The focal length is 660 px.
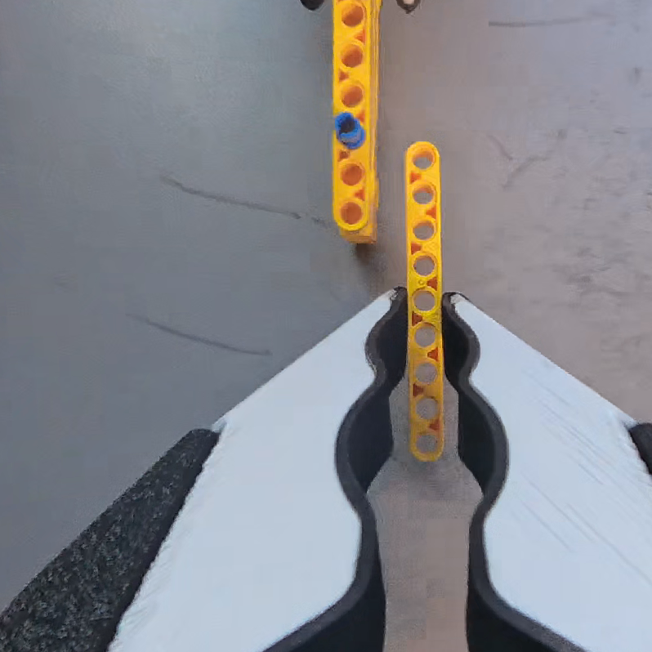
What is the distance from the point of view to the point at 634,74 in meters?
0.170

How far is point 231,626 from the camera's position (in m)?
0.069

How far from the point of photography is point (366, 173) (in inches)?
5.79

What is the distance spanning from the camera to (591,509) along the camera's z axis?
0.250 ft

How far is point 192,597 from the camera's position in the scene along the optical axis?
73 millimetres

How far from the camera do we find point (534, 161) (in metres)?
0.170

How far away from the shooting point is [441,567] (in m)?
0.157

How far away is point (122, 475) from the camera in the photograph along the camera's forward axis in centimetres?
17.4

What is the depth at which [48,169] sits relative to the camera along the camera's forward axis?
0.191 metres
